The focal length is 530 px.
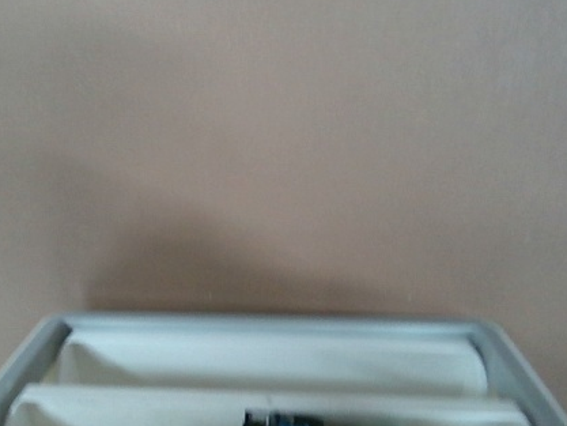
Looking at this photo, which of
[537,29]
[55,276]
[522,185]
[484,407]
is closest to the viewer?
[484,407]

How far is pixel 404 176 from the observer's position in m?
0.306

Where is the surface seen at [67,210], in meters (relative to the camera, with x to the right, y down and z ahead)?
(-0.136, -0.002, 0.320)

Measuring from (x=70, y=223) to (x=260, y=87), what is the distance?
0.478 feet

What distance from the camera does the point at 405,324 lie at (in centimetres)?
32.0

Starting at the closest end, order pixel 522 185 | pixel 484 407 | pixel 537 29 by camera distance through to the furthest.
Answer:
1. pixel 484 407
2. pixel 537 29
3. pixel 522 185

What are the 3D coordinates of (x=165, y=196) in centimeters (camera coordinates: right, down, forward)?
(-7.2, -1.0, 31.5)

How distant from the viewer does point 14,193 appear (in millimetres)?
318

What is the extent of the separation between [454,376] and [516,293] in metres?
0.063

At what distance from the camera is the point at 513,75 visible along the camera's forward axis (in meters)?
0.289

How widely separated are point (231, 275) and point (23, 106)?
16.0 cm

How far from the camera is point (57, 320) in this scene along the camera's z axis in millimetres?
319

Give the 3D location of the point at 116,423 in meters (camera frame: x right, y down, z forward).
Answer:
(-0.086, 0.109, 0.257)

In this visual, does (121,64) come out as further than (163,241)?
No

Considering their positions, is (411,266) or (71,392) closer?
(71,392)

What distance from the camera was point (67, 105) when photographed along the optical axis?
300mm

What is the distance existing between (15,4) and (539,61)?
27.7cm

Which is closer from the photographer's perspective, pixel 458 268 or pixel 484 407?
pixel 484 407

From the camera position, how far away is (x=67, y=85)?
0.973ft

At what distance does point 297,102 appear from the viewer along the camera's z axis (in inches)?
11.65

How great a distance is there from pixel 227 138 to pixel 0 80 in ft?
0.447

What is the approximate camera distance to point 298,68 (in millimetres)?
290
